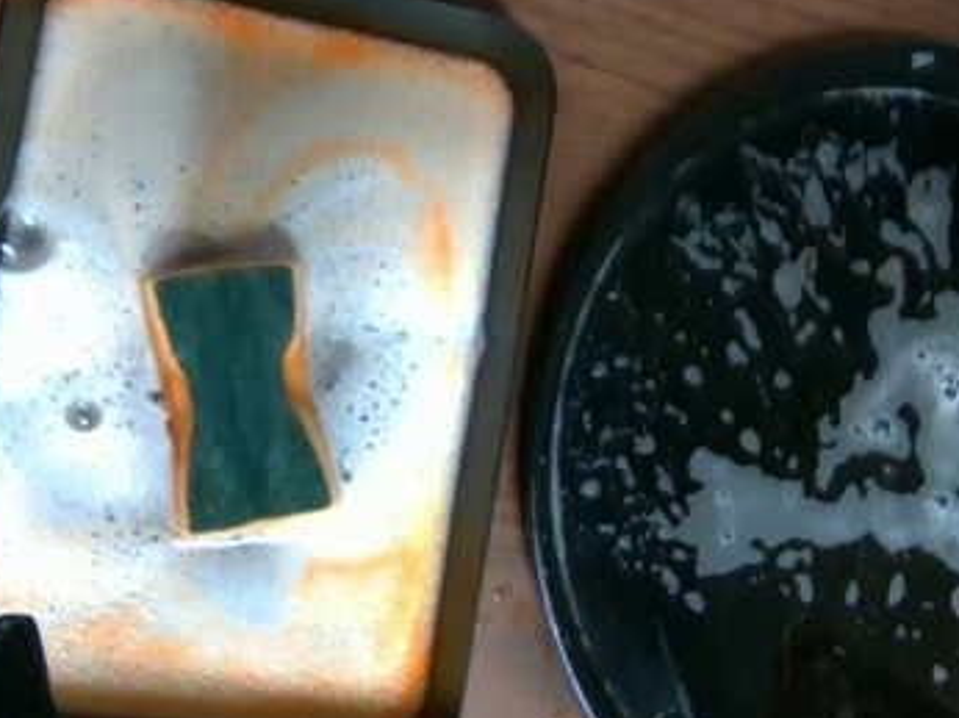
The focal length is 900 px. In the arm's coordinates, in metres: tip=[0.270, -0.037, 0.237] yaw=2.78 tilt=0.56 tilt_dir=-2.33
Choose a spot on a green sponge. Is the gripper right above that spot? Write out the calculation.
Green sponge: at (242, 395)
Going straight down, the gripper lands at: (254, 479)
Offset right in the image ≈ -0.004 m
Offset up in the image ≈ 0.028 m
Image right, in the arm's axes = (cos(yaw), sin(yaw)) = (cos(2.78), sin(2.78)) = (-0.935, 0.354)
Image up, in the arm's axes = (-sin(yaw), cos(yaw)) = (-0.354, -0.935)
Move = offset right × image right + offset up × image up = -0.004 × (-0.935, 0.354) + 0.028 × (-0.354, -0.935) = (-0.006, -0.028) m
Target = tip + move = (0.270, -0.037) + (-0.006, -0.028) = (0.264, -0.065) m
Distance to move = √((-0.006)² + (-0.028)²) = 0.029 m
Lined up (within 0.02 m)? 0.029 ≥ 0.02, so no
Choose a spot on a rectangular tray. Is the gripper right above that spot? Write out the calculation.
Rectangular tray: at (522, 264)
Going straight down, the gripper lands at: (254, 479)
Offset right in the image ≈ 0.103 m
Offset up in the image ≈ 0.079 m
Image right, in the arm's axes = (cos(yaw), sin(yaw)) = (cos(2.78), sin(2.78)) = (-0.935, 0.354)
Image up, in the arm's axes = (-sin(yaw), cos(yaw)) = (-0.354, -0.935)
Move = offset right × image right + offset up × image up = 0.103 × (-0.935, 0.354) + 0.079 × (-0.354, -0.935) = (-0.124, -0.037) m
Target = tip + move = (0.270, -0.037) + (-0.124, -0.037) = (0.146, -0.074) m
Distance to move = √((-0.124)² + (-0.037)²) = 0.129 m
Lined up (within 0.02 m)? 0.129 ≥ 0.02, so no
